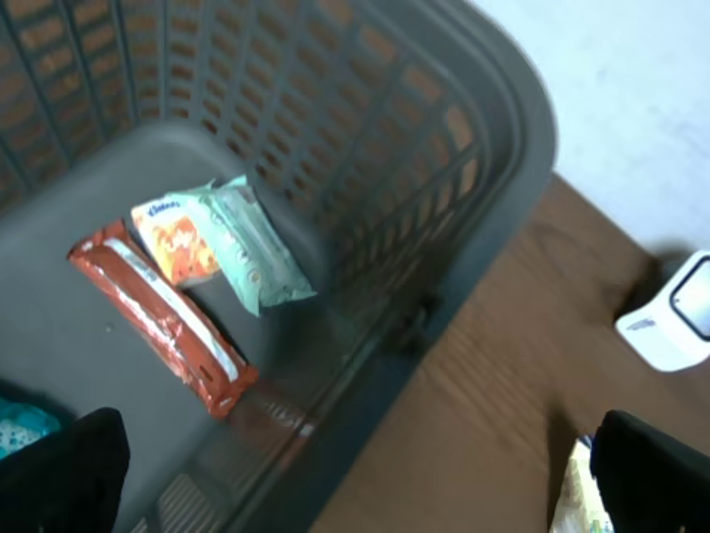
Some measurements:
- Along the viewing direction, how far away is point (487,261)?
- 0.200 metres
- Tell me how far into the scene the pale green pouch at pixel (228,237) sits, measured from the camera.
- 0.392 metres
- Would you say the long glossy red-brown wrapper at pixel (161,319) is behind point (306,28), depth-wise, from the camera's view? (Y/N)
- Y
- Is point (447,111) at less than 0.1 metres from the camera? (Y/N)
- N
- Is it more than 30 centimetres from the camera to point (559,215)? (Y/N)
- Y
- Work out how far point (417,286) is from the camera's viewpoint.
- 0.201 metres
